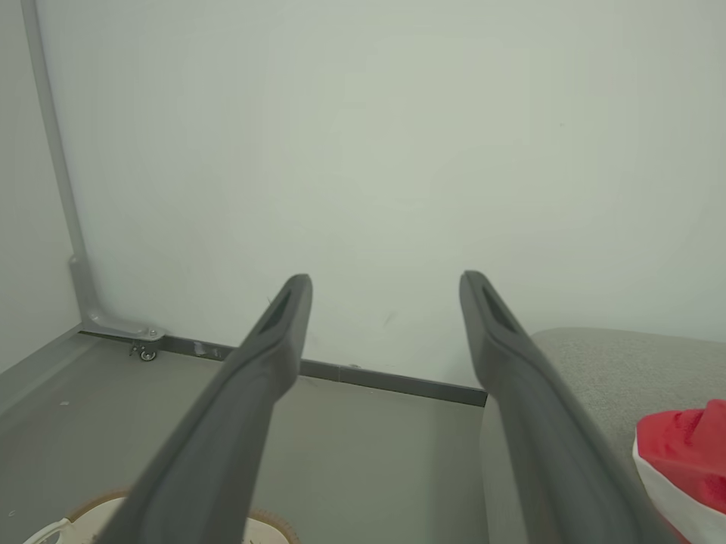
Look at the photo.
depth of pixel (17,245): 31.6 in
depth reading for pixel (165,332): 39.6 in
pixel (671,60) z distance from camera: 21.9 in
estimated depth of pixel (702,469): 9.4 in
foreground pick, pixel (7,315) vs pixel (571,209): pixel (571,209)
pixel (632,384) distance to camera: 16.2 in
